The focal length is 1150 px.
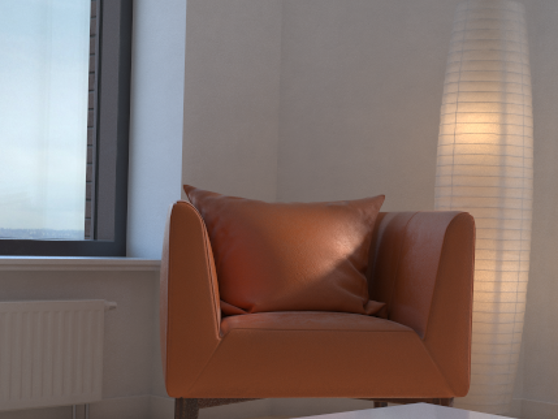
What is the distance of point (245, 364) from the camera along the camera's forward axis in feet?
10.4

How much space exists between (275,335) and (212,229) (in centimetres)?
57

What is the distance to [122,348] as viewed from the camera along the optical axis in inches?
167

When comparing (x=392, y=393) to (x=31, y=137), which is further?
(x=31, y=137)

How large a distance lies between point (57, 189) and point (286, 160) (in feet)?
2.85

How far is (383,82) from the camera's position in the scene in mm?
4494

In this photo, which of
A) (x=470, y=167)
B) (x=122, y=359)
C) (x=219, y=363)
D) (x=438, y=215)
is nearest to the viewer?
(x=219, y=363)

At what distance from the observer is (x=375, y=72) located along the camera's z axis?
4.50 meters

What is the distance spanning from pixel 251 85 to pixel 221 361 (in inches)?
61.1

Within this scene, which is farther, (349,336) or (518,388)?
(518,388)

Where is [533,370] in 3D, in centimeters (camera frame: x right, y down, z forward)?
(99, 62, 439)

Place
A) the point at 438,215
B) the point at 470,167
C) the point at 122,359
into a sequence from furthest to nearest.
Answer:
the point at 122,359
the point at 470,167
the point at 438,215

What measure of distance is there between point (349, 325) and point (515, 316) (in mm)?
952

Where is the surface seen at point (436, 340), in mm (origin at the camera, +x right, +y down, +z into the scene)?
(449, 373, 3259)

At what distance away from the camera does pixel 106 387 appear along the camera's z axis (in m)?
4.20

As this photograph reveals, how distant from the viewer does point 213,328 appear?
10.4ft

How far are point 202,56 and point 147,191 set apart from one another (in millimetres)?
544

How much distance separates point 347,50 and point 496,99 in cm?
78

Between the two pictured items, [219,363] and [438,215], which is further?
[438,215]

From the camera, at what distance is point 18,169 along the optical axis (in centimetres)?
433

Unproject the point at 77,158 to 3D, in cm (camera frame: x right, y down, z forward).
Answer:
(-76, -19, 449)

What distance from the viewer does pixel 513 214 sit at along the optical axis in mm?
3945

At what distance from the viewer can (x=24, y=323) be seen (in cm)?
387
